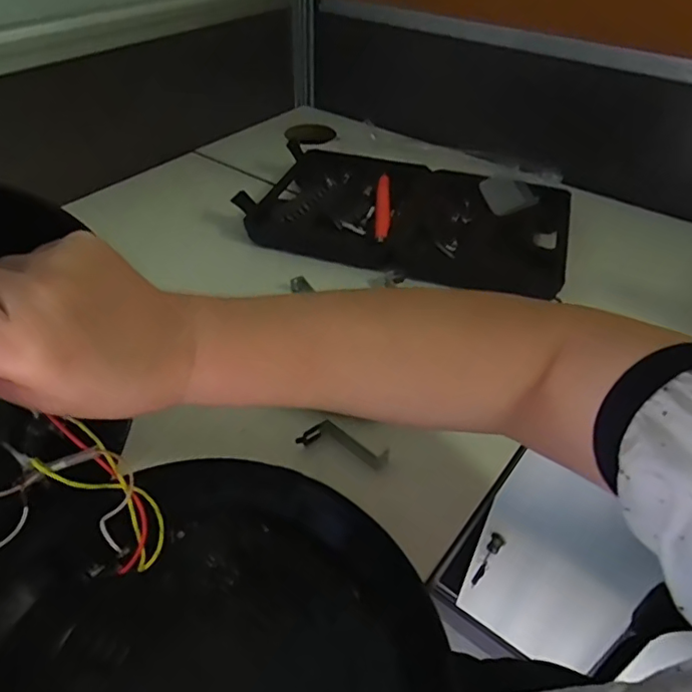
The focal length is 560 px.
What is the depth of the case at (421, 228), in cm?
64.8
